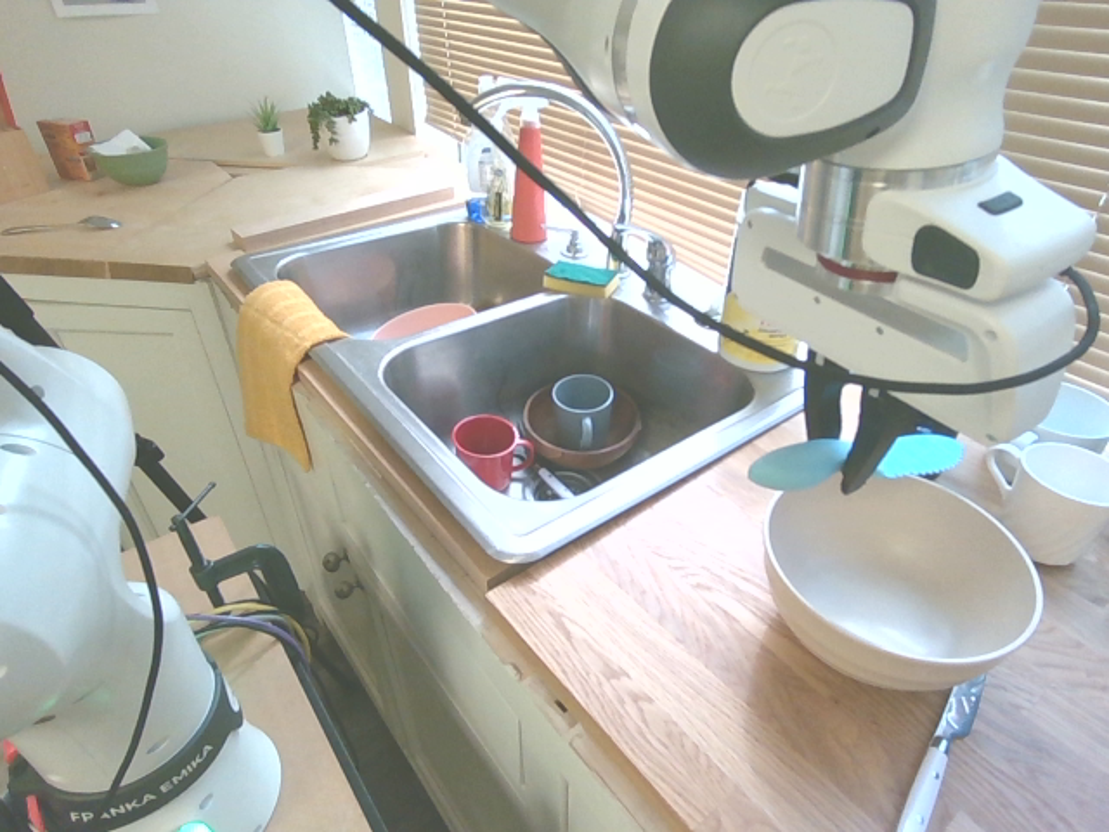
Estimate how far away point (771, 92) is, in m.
0.249
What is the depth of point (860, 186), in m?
0.310
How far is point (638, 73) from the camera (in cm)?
26.9
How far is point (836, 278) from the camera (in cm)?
37.9
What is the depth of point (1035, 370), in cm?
30.0
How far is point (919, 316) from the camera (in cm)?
33.9
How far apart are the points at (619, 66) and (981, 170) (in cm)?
16.7
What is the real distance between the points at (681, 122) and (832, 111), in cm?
5.6
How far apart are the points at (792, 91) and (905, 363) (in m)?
0.169
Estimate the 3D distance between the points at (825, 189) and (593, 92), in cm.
12.8
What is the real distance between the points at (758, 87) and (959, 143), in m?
0.107
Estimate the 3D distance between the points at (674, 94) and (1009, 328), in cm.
17.4
